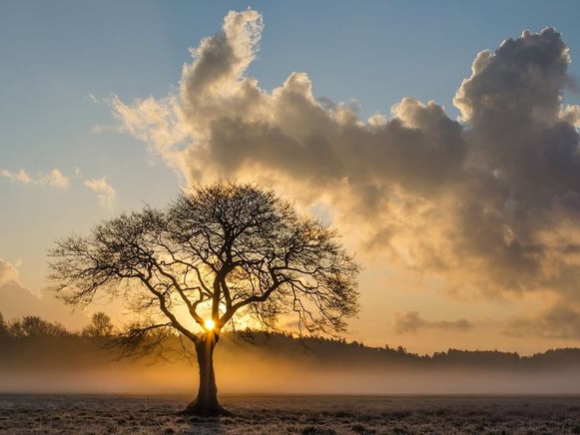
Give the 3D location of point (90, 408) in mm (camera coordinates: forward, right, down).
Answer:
(39090, -13456, 12904)

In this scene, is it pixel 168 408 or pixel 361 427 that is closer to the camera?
pixel 361 427

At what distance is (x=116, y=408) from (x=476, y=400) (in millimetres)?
39372

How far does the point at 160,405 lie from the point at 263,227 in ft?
55.6

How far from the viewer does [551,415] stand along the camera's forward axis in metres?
37.2

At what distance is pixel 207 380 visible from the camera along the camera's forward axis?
36186mm

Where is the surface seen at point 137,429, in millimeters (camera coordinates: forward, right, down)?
(26478, -6968, 9688)

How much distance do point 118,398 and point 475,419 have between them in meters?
36.6

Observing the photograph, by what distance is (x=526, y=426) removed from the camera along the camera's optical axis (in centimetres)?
3054

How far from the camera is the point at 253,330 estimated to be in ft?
131

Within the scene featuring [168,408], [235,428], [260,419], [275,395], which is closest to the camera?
[235,428]

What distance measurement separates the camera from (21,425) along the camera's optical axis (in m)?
28.1

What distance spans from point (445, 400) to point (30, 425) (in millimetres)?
43912

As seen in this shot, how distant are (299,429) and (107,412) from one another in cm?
1488

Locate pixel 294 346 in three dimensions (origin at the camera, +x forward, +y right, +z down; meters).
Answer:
(39.28, 0.33, 8.74)

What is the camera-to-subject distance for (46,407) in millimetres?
39056

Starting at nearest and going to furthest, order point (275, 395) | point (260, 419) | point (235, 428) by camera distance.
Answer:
point (235, 428) → point (260, 419) → point (275, 395)

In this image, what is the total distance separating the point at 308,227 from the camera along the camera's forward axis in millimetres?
38923

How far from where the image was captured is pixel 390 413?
3750cm

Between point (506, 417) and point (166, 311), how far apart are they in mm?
22356

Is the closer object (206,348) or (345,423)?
(345,423)

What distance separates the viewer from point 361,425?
96.5 feet

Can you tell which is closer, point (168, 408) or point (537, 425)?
point (537, 425)
